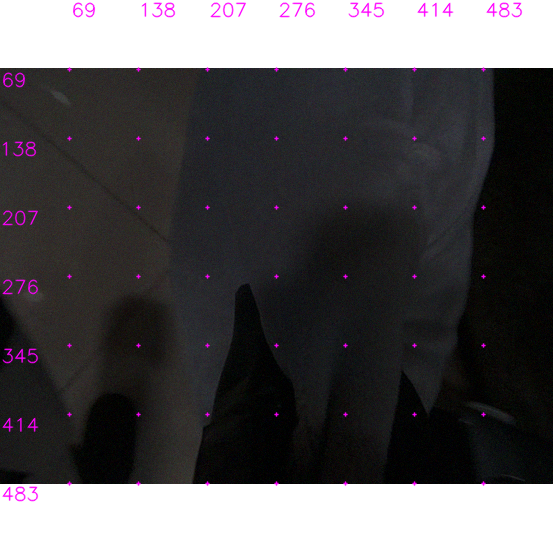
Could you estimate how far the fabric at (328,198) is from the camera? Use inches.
About 2.6 inches.
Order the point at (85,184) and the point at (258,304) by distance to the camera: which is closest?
The point at (258,304).
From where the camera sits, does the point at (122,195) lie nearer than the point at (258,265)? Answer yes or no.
No.
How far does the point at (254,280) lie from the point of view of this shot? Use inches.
About 2.7 inches.
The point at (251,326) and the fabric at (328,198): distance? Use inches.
About 1.1 inches.
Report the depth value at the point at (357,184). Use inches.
About 2.6 inches.
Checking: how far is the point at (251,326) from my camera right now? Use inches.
About 2.6 inches.
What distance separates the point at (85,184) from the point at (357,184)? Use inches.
About 26.0 inches.
